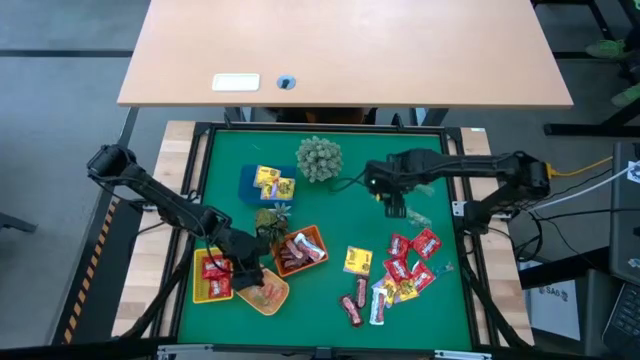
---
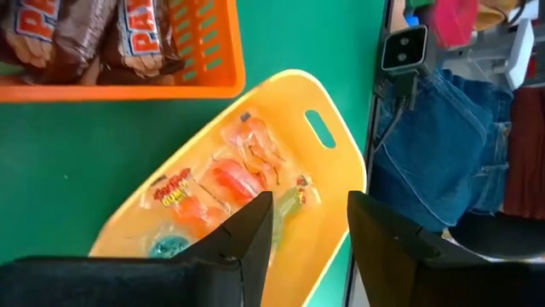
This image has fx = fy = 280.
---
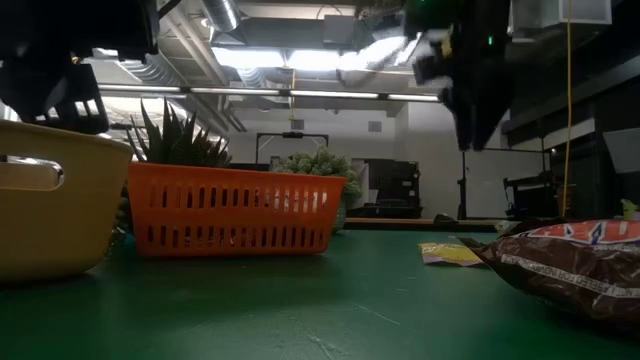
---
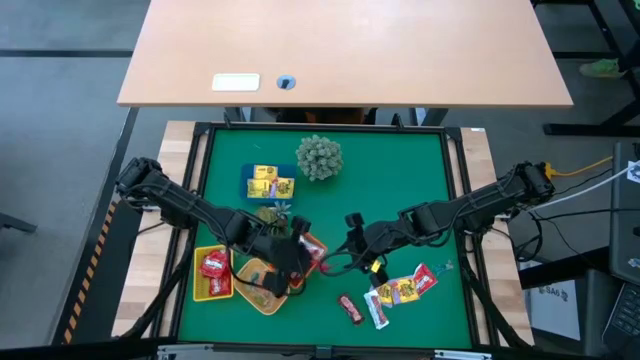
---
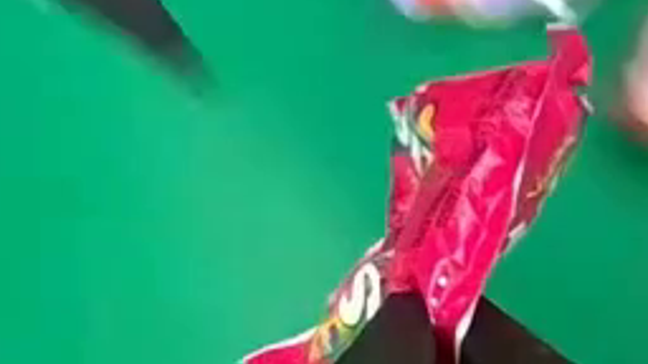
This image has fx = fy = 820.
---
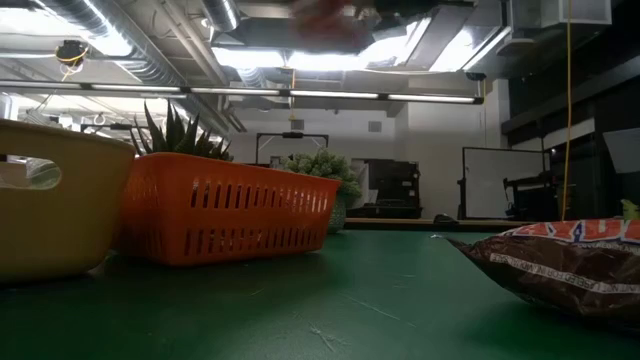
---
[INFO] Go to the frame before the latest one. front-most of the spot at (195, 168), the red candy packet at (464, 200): The red candy packet at (464, 200).
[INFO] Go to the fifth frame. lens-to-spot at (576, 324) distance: 287 millimeters.
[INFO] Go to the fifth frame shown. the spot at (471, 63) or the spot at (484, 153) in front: The spot at (484, 153).
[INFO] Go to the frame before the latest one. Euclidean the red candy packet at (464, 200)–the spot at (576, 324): 200 millimeters.
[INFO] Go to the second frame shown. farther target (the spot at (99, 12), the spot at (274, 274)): The spot at (274, 274).
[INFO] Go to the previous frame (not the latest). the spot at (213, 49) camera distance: 393 millimeters.
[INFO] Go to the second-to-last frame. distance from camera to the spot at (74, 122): 408 millimeters.
